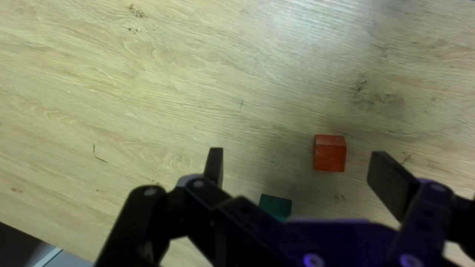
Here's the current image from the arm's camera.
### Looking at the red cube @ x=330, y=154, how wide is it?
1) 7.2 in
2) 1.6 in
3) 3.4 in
2

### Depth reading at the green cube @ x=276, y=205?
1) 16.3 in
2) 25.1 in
1

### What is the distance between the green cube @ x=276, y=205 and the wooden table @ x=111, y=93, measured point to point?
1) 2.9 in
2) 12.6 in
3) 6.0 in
2

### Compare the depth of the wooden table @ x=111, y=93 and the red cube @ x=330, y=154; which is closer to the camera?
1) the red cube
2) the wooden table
1

